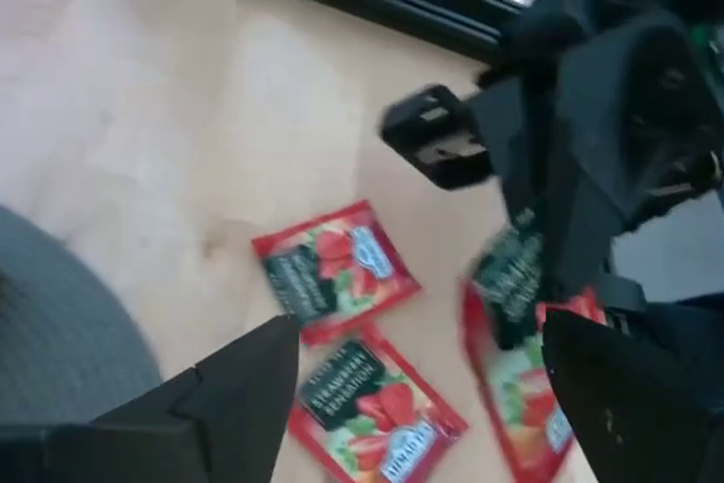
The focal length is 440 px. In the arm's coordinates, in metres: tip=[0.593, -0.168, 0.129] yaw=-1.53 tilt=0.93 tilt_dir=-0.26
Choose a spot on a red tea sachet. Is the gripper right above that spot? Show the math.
Red tea sachet: pixel (334, 263)
Where the gripper would land: (311, 403)
Gap right in the image ≈ 0.007 m
Gap up in the image ≈ 0.073 m
Image right, in the arm's axes = (cos(yaw), sin(yaw)) = (cos(-1.53), sin(-1.53)) = (0.041, -0.999)
Image up, in the arm's axes = (-sin(yaw), cos(yaw)) = (0.999, 0.041)
Move = gap right · image right + gap up · image up = 0.007 · (0.041, -0.999) + 0.073 · (0.999, 0.041) = (0.073, -0.004) m
New position = tip + move = (0.593, -0.168) + (0.073, -0.004) = (0.666, -0.172) m
Distance to move = √(0.073² + (-0.004)²) = 0.073 m
Lined up (within 0.02 m)? 0.073 ≥ 0.02, so no
